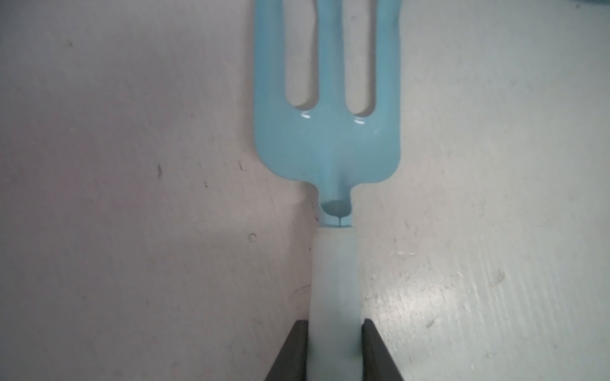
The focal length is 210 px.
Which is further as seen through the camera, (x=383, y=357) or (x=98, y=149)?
(x=98, y=149)

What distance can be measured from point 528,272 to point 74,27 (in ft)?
0.773

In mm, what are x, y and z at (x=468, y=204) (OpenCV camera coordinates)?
(73, 1, 106)

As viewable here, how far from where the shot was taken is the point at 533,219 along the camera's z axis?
109 millimetres

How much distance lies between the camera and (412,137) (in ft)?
0.340

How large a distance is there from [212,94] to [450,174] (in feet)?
0.385

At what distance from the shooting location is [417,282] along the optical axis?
103 mm

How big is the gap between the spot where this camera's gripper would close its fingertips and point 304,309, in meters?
0.008

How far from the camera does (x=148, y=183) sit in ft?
0.305

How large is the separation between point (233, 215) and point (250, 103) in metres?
0.048

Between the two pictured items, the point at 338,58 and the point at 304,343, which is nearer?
the point at 304,343

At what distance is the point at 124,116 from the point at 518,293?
20.2cm

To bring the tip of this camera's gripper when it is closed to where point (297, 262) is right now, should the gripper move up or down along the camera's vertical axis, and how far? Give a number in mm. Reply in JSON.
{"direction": "up", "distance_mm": 24}

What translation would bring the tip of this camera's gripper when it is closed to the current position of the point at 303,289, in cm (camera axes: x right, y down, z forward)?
(-0.7, -1.3, 0.1)

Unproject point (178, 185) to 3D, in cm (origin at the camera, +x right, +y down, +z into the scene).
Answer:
(-6.2, -0.6, 9.4)

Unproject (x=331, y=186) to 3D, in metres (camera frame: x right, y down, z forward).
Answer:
(0.006, -0.006, 0.096)

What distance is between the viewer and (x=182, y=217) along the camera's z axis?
9.3 cm

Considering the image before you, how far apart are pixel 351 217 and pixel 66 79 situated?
134 millimetres

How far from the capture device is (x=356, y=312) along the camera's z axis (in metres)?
0.078

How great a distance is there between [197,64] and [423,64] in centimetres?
10.6

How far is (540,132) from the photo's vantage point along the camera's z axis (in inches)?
4.35

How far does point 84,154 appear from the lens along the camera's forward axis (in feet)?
0.298

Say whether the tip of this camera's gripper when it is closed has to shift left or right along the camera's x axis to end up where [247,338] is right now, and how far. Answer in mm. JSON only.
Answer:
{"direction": "left", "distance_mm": 32}

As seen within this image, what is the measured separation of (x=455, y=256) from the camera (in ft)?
0.344
